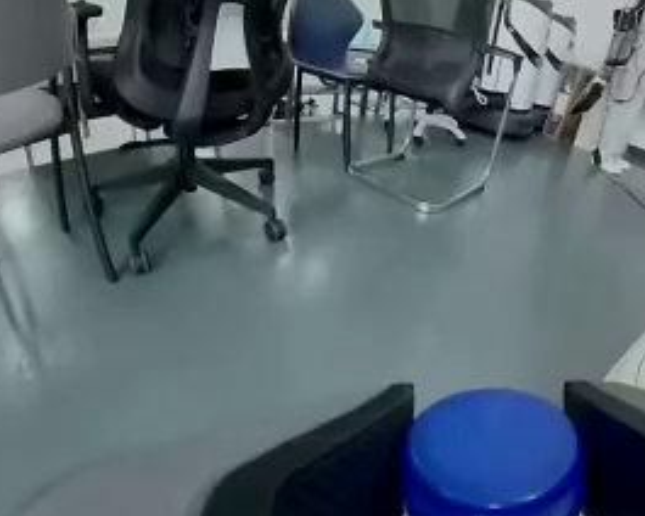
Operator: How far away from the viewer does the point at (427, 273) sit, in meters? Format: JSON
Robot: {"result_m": 1.067}
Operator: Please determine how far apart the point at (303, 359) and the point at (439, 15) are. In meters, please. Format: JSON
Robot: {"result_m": 1.166}
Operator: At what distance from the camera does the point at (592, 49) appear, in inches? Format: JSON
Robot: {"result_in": 92.6}
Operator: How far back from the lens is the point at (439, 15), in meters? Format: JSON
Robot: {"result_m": 1.087}
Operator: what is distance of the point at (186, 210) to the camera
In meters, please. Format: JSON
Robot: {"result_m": 1.333}
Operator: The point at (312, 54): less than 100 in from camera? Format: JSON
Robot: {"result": true}
